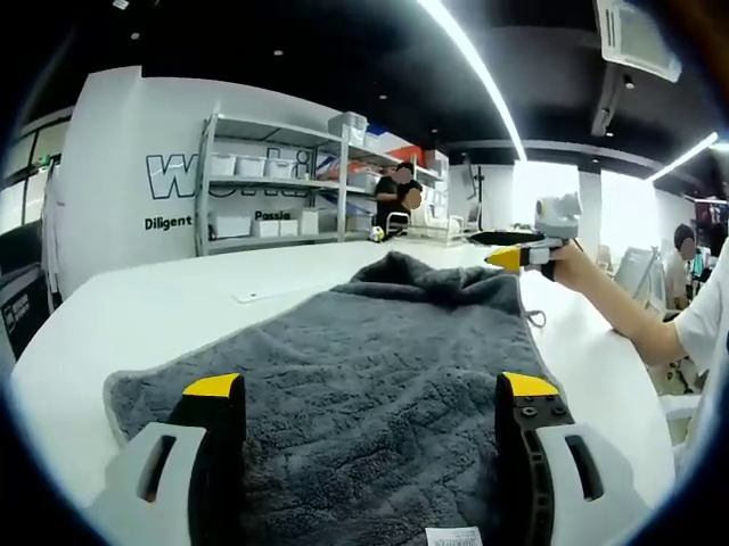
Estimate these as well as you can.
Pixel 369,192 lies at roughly 10.0 feet from the camera.
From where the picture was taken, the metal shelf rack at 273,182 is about 6.9 feet away.
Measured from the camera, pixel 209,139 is 4.7 feet away.
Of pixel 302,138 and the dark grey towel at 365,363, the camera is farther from pixel 302,138.
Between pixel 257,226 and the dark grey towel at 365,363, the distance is 7.9 feet.
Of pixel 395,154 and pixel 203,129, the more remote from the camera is pixel 395,154.
